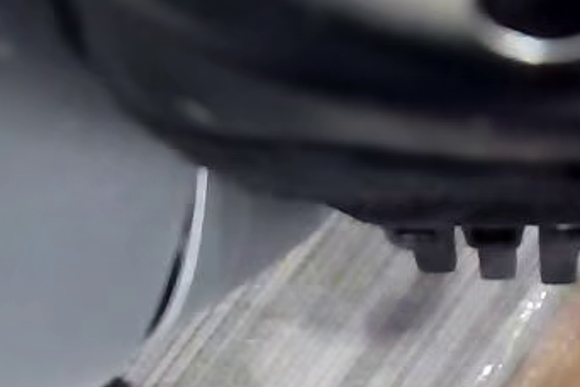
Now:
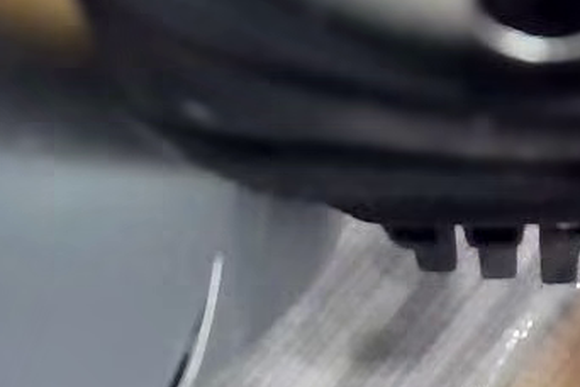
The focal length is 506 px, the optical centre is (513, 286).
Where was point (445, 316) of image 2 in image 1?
[457, 291]
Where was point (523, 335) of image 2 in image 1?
[537, 306]
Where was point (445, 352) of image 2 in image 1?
[460, 326]
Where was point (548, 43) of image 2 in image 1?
moved
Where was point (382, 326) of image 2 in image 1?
[396, 303]
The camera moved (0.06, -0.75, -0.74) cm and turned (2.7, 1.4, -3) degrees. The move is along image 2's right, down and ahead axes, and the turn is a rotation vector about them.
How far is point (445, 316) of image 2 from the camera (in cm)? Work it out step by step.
Same point in image 1: (457, 291)
Lens distortion: small
Corrected for the turn = (457, 291) rotated by (-2.7, -1.4, 3) degrees = (444, 312)
Parallax in y = 312 - 316 = -4 px, too small to triangulate
Estimated depth ≈ 69.2 cm
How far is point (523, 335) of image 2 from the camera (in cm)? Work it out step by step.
Same point in image 1: (537, 306)
Lens distortion: small
Corrected for the turn = (537, 306) rotated by (-2.7, -1.4, 3) degrees = (523, 331)
Parallax in y = 331 - 335 = -4 px, too small to triangulate
Estimated depth ≈ 75.0 cm
